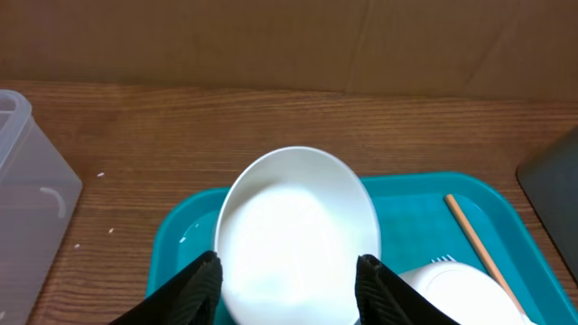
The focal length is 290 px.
How far do the arm's fingertips sit from the thin wooden stick? Roughly is fine. Answer: About 9 inches.
teleop check: sideways distance from claw to the teal tray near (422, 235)? Roughly is fine. Answer: 5 inches to the right.
Estimate the distance between the camera and the teal tray. Roughly is fine. Answer: About 10 inches.
